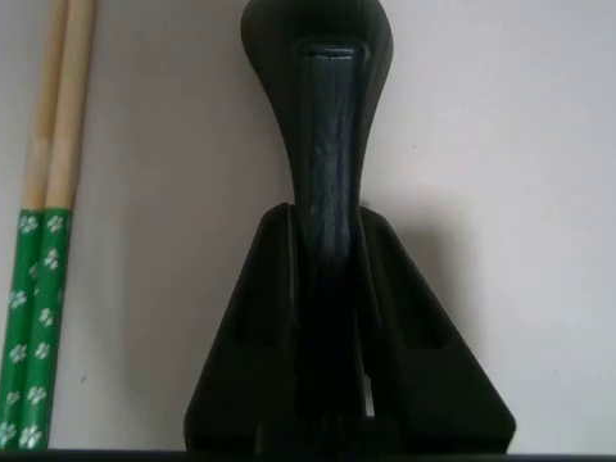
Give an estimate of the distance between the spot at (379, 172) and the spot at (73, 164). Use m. 0.108 m
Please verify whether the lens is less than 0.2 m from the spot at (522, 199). Yes
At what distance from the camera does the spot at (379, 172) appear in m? 0.147 m
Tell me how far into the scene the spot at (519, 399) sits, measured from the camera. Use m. 0.142 m
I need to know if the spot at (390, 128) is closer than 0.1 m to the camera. No
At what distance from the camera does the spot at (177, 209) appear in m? 0.147 m
